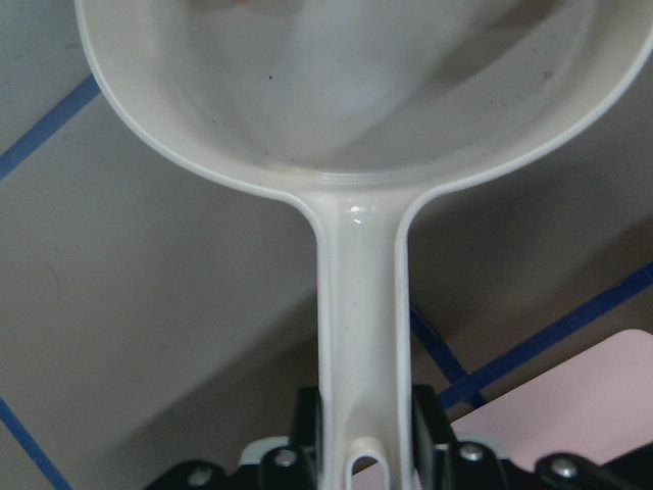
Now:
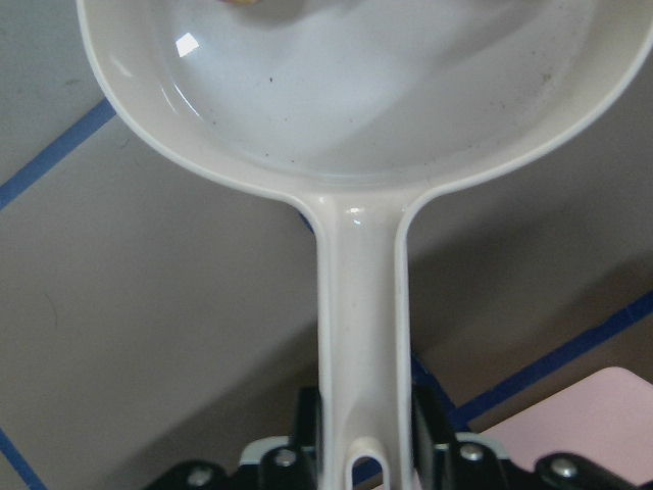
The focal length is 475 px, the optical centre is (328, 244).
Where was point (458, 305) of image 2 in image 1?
[469, 267]
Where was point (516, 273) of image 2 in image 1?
[529, 232]
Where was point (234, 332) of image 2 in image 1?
[238, 299]
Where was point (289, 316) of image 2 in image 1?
[294, 282]
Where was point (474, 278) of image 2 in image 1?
[486, 238]
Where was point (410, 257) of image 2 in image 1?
[418, 218]
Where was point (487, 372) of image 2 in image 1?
[499, 336]
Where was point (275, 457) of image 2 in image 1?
on the gripper
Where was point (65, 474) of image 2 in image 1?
[70, 448]
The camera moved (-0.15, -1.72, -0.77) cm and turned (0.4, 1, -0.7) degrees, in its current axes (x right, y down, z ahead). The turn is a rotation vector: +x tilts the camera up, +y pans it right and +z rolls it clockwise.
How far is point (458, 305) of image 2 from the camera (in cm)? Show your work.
Same point in image 1: (469, 267)
Lens distortion: small
Without the rotation = (469, 267) rotated by (-0.4, -1, 0.7) degrees = (460, 272)
Shift in y = 272 - 305 = -33 px
Pixels from centre = 272 - 244 = 28 px
Depth = (focal length × move down - pixels from centre × move ahead) / shift = (475 × (-1.72) - 28 × (-0.77)) / (-33) = (-817 - (-21.56)) / (-33) = -795.44 / (-33) = 24.1 cm
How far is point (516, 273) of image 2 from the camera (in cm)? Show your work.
Same point in image 1: (529, 232)
Lens distortion: small
Without the rotation = (529, 232) rotated by (-0.4, -1, 0.7) degrees = (519, 238)
Shift in y = 238 - 273 = -35 px
Pixels from centre = 238 - 244 = -6 px
Depth = (focal length × move down - pixels from centre × move ahead) / shift = (475 × (-1.72) - (-6) × (-0.77)) / (-35) = (-817 - 4.62) / (-35) = -821.62 / (-35) = 23.5 cm
